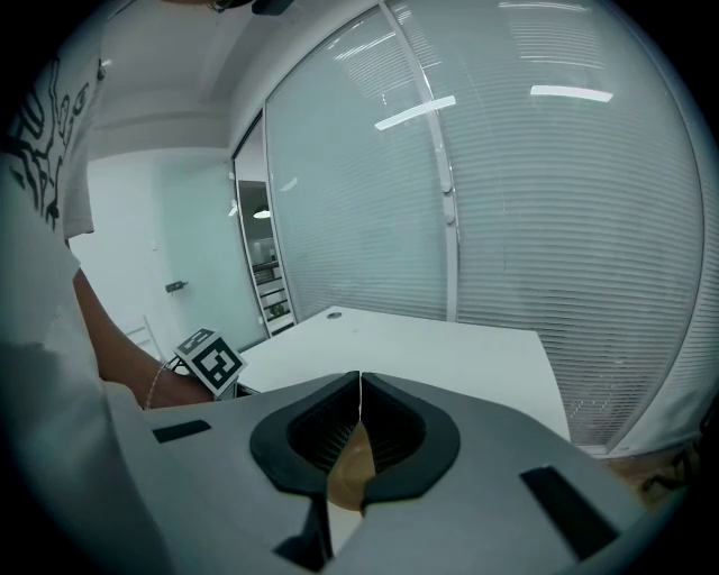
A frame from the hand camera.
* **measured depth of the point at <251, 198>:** 74 inches.
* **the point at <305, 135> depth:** 30 inches.
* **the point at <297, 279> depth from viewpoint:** 46 inches.
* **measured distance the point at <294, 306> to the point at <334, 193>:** 35 inches.
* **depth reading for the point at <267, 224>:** 82 inches.
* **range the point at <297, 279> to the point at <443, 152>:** 43 inches.
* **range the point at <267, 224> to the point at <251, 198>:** 17 inches.
